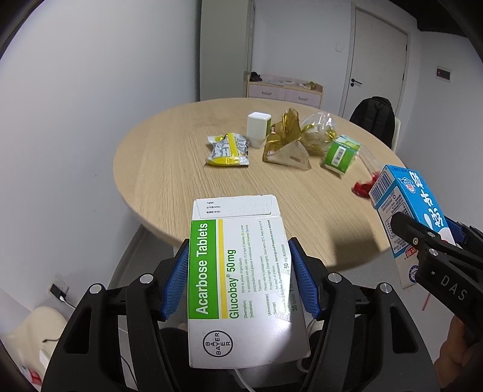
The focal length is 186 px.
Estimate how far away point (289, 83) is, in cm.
173.7
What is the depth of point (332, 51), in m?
1.53
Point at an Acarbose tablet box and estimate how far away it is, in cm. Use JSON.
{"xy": [242, 280], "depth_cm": 9.2}
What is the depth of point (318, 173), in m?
0.31
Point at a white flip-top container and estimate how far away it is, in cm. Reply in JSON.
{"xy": [257, 129], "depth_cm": 34.0}
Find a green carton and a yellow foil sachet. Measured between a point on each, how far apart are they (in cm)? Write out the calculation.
Green carton: pixel (340, 154), depth: about 29.4 cm
Yellow foil sachet: pixel (228, 150), depth: about 31.7 cm
Gap in the image plane: about 20.1 cm
Depth gap = 31.7 - 29.4 = 2.3 cm
Straight-line distance = sqrt(gap in the image plane^2 + depth gap^2) = sqrt(20.1^2 + 2.3^2) = 20.2 cm
